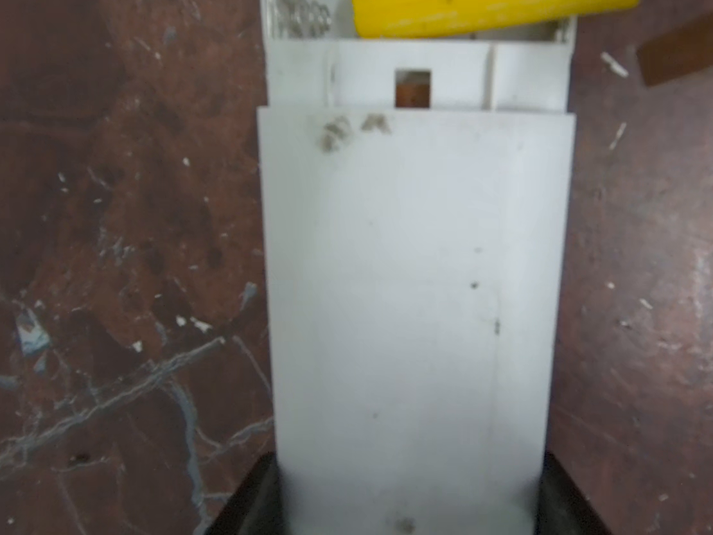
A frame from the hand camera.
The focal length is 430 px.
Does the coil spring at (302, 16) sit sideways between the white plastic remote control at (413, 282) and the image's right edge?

no

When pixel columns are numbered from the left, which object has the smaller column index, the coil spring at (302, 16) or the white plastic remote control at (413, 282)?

the coil spring

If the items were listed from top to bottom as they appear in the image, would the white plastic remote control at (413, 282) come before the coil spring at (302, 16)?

no

